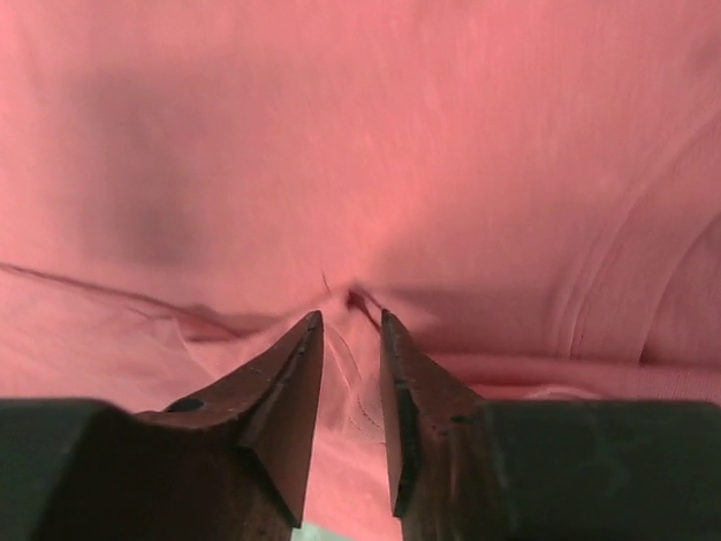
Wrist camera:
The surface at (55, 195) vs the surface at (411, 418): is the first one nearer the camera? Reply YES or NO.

NO.

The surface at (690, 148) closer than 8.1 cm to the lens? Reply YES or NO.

NO.

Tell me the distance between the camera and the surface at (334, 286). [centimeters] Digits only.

17

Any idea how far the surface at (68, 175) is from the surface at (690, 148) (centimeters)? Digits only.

25

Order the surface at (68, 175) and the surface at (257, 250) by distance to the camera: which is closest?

surface at (257, 250)

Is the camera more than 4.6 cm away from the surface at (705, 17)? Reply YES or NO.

YES.

